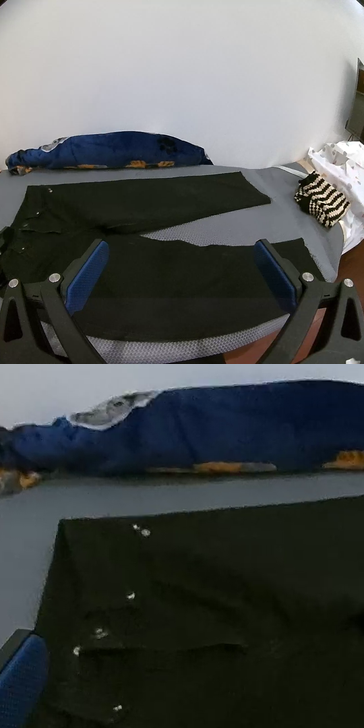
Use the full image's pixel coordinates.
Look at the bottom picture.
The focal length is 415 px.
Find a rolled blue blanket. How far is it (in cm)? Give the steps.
Pixel: (219, 427)
Edge pixels: (213, 386), (218, 475)
Size in pixels = sqrt((218 - 213)^2 + (475 - 386)^2) = 89 px
Actual size: about 12.2 cm
Depth = focal length * actual size / size in pixels = 415 * 12.2 / 89 = 56.9 cm
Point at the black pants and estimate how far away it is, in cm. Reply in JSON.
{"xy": [233, 663], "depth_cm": 30.3}
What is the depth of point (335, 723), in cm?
25.5
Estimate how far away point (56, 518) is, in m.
0.506
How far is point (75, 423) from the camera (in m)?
0.558
